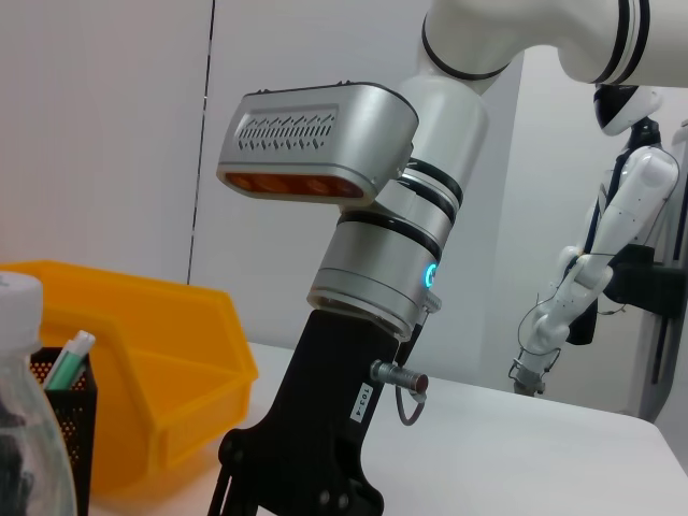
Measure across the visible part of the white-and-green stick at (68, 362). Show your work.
Physical size ~ 1.4 cm
Endpoints: (58, 357), (82, 370)
Apparent size = sqrt((82 - 58)**2 + (370 - 357)**2) = 27 px
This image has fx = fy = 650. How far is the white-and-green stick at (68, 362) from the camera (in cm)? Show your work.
Distance from the camera = focal length * physical size / apparent size = 650 * 1.4 / 27 = 33.7 cm
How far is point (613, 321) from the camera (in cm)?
245.5
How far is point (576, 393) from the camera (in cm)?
250.4
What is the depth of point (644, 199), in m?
1.72
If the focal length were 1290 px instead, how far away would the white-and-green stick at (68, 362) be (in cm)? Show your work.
Distance from the camera = focal length * physical size / apparent size = 1290 * 1.4 / 27 = 66.9 cm
